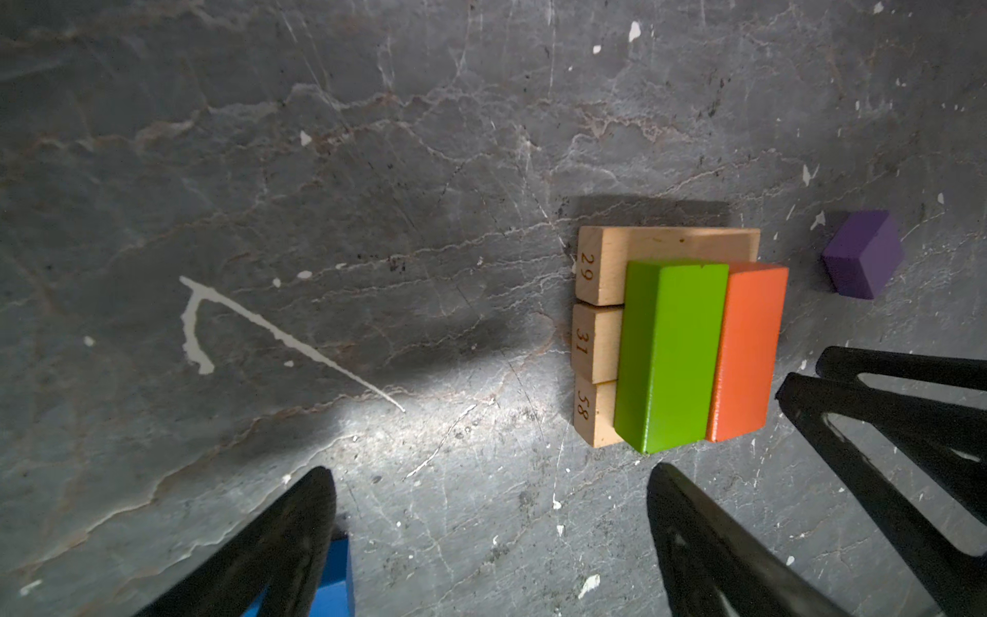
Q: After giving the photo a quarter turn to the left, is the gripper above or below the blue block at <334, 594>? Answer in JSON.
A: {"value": "above"}
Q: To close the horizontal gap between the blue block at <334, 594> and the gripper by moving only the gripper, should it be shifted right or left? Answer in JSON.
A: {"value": "left"}
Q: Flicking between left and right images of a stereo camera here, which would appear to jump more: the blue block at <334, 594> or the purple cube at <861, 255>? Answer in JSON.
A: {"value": "the blue block"}
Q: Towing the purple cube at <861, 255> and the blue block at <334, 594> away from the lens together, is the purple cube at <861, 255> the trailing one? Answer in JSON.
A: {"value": "no"}
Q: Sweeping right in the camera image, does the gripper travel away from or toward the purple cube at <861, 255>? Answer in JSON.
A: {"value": "toward"}
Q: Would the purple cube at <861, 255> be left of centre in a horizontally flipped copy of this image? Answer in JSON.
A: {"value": "yes"}
